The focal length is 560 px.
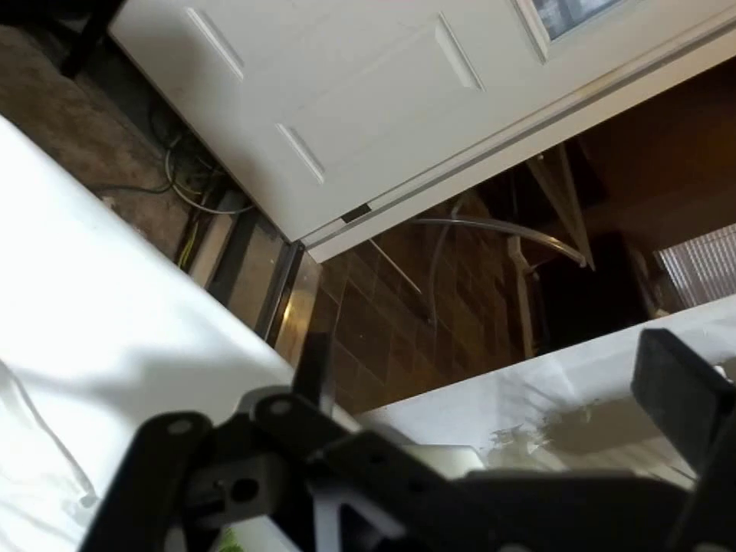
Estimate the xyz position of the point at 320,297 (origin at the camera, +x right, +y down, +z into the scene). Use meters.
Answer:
(-0.170, 0.080, 2.036)

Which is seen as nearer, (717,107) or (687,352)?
(687,352)

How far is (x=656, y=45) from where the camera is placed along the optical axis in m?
1.329

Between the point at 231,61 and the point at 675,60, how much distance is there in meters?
1.112

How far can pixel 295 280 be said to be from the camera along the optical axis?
1931 mm

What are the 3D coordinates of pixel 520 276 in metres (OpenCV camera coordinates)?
(1.152, 0.004, 4.225)

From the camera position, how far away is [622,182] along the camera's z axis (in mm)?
3804

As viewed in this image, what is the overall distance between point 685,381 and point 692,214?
13.153ft

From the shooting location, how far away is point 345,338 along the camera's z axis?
2084mm

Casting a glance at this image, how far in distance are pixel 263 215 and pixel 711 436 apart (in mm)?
1856

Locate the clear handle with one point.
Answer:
(13,436)

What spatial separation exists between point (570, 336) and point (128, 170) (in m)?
3.083

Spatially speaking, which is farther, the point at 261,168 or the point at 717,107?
the point at 717,107

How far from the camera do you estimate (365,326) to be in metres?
2.219

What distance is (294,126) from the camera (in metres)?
1.613

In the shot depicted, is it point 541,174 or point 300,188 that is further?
point 541,174

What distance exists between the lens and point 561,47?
4.469ft

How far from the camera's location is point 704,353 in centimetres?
75.9
